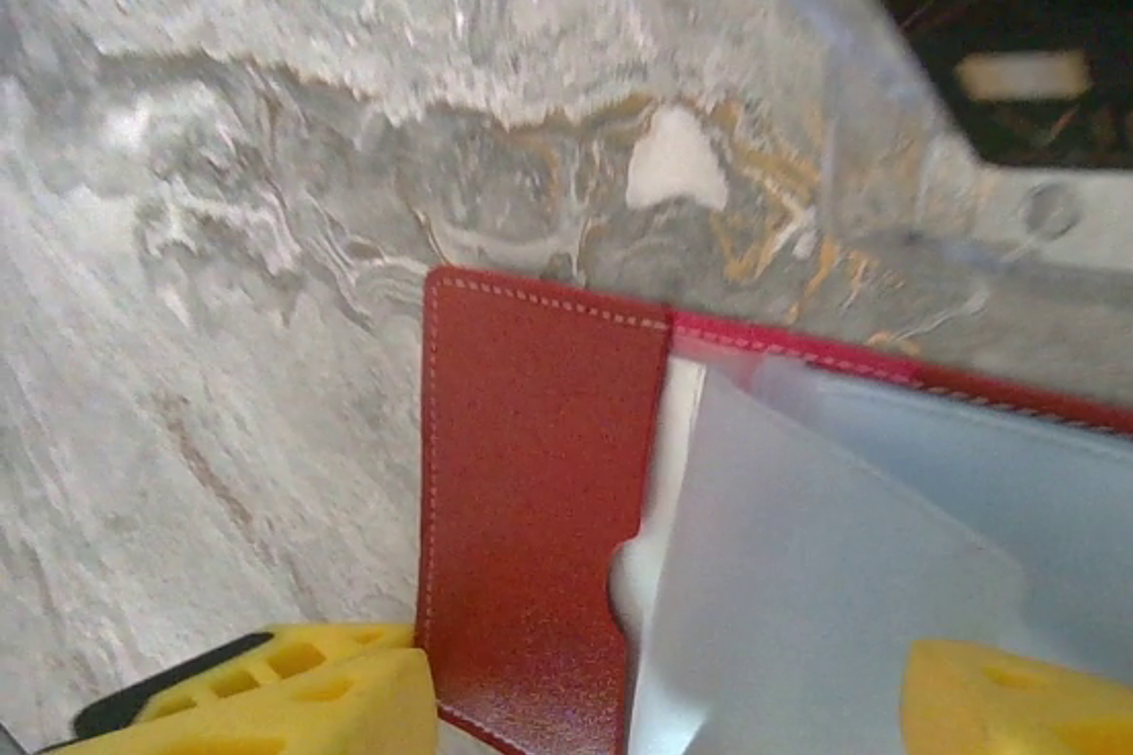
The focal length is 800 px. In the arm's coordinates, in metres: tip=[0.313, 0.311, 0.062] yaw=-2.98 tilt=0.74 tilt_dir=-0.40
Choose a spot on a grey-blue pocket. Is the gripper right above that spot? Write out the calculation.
Grey-blue pocket: pixel (1119, 542)
Spot straight below the gripper: (819, 591)
Offset right in the image: about 0.039 m
Offset up in the image: about 0.012 m
Image right, in the arm's axes = (cos(yaw), sin(yaw)) = (cos(-2.98), sin(-2.98)) = (-0.987, -0.161)
Image up, in the arm's axes = (-sin(yaw), cos(yaw)) = (0.161, -0.987)
Move = offset right * image right + offset up * image up = 0.039 * (-0.987, -0.161) + 0.012 * (0.161, -0.987) = (-0.037, -0.018) m
Target = tip + move = (0.313, 0.311) + (-0.037, -0.018) = (0.276, 0.293) m
Distance to move = sqrt((-0.037)^2 + (-0.018)^2) = 0.041 m
Lined up (within 0.02 m)? 0.041 >= 0.02, so no
